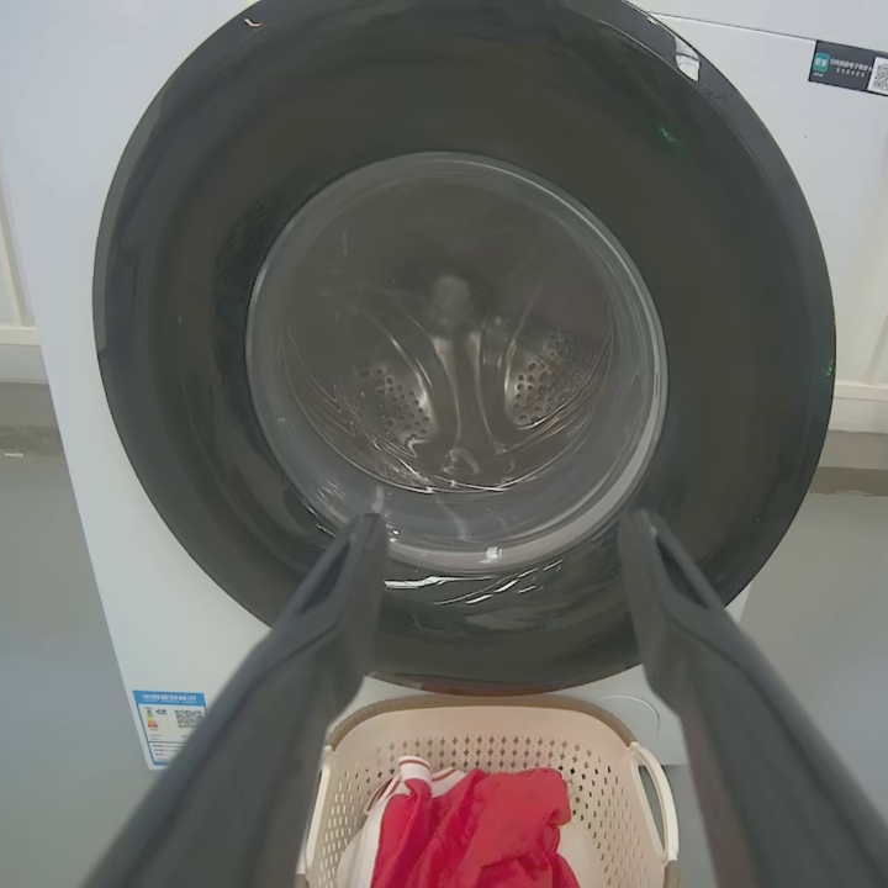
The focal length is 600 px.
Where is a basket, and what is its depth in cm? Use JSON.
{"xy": [533, 731], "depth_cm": 59.0}
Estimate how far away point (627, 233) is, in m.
0.38
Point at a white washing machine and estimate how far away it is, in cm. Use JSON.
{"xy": [434, 285], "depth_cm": 45.4}
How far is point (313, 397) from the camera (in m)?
0.50
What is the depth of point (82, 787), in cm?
61.4
